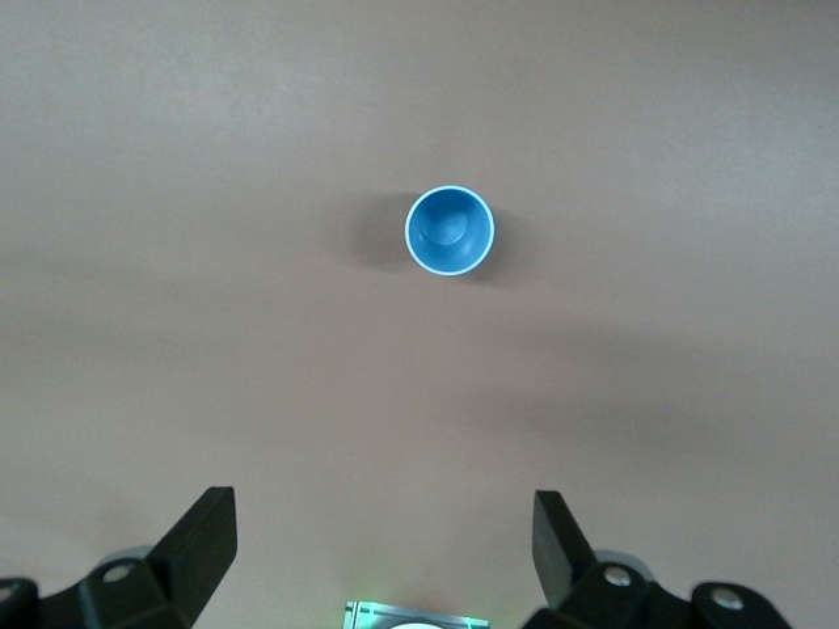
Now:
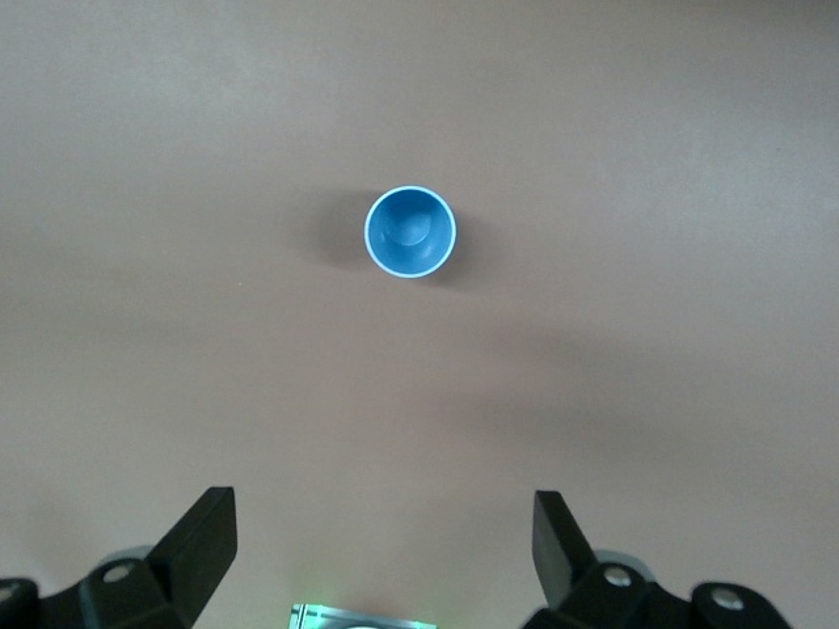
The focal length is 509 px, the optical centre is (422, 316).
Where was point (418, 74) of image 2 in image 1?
[449, 76]
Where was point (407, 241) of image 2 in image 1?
[444, 240]
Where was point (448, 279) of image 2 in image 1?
[487, 276]
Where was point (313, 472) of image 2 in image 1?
[362, 471]
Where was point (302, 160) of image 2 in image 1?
[339, 167]
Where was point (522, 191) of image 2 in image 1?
[556, 185]
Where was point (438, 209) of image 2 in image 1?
[475, 207]
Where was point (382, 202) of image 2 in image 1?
[421, 203]
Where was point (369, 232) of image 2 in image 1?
[409, 233]
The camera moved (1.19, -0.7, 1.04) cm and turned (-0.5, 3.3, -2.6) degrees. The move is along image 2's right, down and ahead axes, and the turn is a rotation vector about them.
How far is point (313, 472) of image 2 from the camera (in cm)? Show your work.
Same point in image 1: (362, 471)
Lens distortion: small
Without the rotation = (362, 471) rotated by (0.5, -3.3, 2.6) degrees = (325, 464)
Parallax in x = 325 - 313 = 12 px
Pixels from centre = 325 - 422 = -97 px
Depth = (focal length · move right - pixels from centre · move ahead) / parallax = (509 · 1.19 - (-97) · 1.04) / 12 = (605.71 - (-100.88)) / 12 = 706.59 / 12 = 58.9 cm
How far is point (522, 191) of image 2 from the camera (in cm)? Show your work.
Same point in image 1: (556, 185)
Lens distortion: small
Without the rotation = (556, 185) rotated by (0.5, -3.3, 2.6) degrees = (531, 188)
Parallax in x = 531 - 522 = 9 px, too small to triangulate
Depth ≈ 52.8 cm
